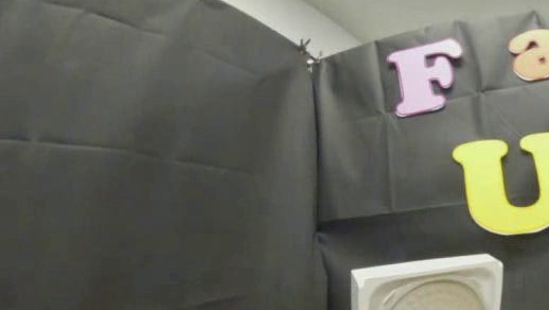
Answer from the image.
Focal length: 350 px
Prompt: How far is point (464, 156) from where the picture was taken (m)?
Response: Roughly 0.953 m

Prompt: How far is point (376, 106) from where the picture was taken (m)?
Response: Roughly 1.284 m

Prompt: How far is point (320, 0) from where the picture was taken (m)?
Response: Roughly 2.869 m

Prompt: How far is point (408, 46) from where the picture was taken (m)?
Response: Roughly 1.309 m

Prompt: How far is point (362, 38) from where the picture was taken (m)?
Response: Roughly 3.289 m

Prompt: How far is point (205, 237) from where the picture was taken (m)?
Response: Roughly 0.888 m

